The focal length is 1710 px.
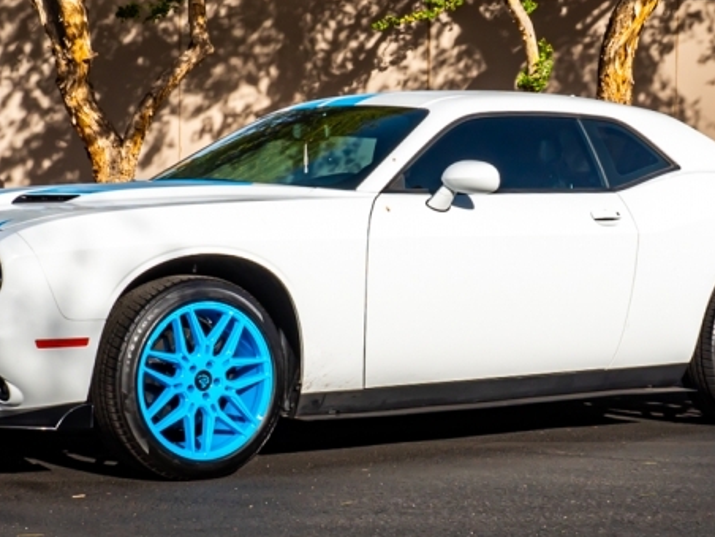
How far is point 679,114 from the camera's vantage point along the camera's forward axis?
63.1 ft

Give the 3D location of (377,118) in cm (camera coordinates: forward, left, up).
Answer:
(742, -9, 65)

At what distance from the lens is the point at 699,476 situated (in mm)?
6785

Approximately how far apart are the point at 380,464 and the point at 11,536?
1.92m

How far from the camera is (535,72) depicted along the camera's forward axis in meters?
17.3

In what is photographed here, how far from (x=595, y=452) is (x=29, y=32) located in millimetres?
12956

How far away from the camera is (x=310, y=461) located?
23.2 feet

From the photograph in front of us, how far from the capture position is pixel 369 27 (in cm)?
1906

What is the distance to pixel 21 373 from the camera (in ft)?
19.8

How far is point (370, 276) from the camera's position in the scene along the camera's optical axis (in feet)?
22.1

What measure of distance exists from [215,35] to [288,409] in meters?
12.8

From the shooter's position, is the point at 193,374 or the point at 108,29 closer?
the point at 193,374

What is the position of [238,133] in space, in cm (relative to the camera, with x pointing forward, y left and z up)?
(801, 56, 63)

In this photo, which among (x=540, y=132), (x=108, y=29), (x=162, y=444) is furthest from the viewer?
(x=108, y=29)

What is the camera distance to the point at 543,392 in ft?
24.1

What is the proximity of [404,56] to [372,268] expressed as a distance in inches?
496

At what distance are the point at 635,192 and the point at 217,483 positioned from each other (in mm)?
2404

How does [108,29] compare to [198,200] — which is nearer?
[198,200]

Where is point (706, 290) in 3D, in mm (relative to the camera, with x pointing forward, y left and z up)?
(7786, -1580, -100)

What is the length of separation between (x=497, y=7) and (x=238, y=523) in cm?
1401

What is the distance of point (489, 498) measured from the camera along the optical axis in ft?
20.5

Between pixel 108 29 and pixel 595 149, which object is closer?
pixel 595 149

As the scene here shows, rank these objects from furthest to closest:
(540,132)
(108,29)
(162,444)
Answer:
1. (108,29)
2. (540,132)
3. (162,444)
